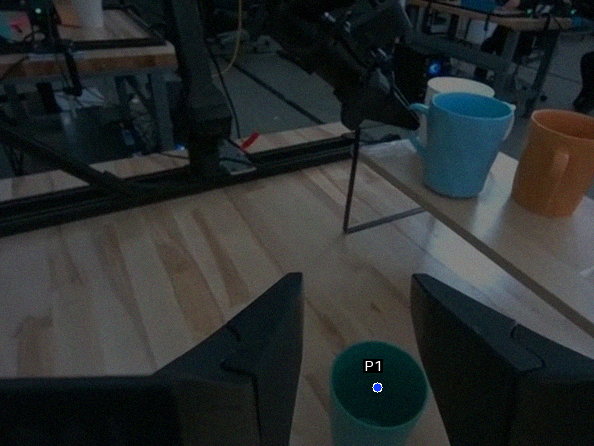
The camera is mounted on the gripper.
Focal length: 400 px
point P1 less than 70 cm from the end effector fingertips Yes
